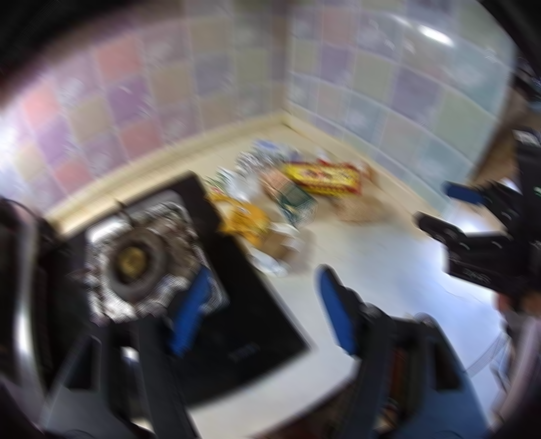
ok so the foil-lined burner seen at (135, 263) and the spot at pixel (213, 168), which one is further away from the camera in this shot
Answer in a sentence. Of the foil-lined burner seen at (135, 263) and the spot at pixel (213, 168), the one farther from the camera is the spot at pixel (213, 168).
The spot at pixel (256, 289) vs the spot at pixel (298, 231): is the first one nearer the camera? yes
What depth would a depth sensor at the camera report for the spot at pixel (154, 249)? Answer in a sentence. Along the camera's viewing axis, the spot at pixel (154, 249) is 28.9 cm out.
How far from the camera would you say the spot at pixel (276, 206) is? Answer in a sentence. The spot at pixel (276, 206) lies at roughly 39.8 cm from the camera.
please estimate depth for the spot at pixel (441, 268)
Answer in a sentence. In camera coordinates, the spot at pixel (441, 268) has a depth of 30.2 cm.
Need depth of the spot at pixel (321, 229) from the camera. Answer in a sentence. From where the picture was taken, the spot at pixel (321, 229) is about 36.6 cm away.
